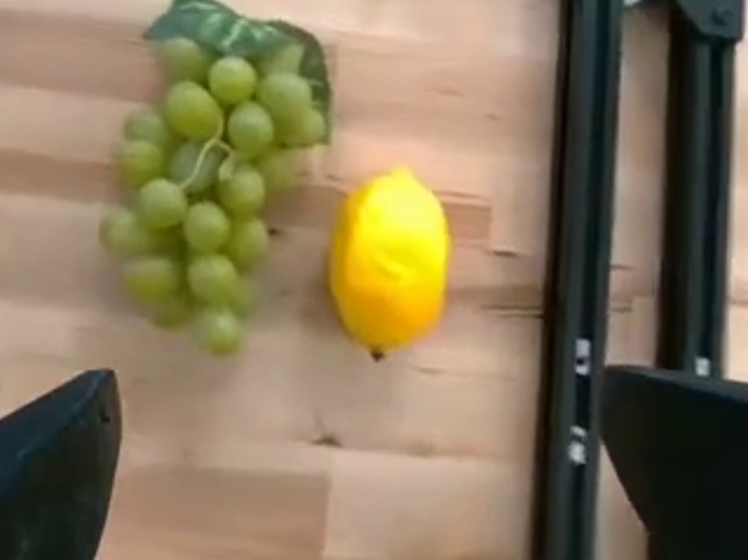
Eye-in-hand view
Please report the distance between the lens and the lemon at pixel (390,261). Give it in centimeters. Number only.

28.0

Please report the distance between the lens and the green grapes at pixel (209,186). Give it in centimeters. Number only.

27.7

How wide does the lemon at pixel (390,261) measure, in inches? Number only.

1.8

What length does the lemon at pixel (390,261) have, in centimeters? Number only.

6.9

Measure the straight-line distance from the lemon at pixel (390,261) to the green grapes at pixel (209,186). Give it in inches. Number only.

2.8

